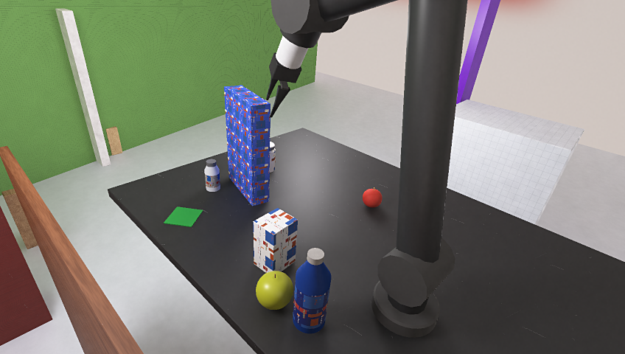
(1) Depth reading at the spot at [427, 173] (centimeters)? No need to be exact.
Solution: Approximately 54 centimetres
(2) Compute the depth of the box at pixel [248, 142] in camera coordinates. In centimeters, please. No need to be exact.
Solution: Approximately 92 centimetres
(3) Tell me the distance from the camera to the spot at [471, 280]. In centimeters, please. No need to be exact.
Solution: Approximately 81 centimetres
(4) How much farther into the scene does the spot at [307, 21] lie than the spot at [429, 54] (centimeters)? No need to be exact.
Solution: Approximately 11 centimetres
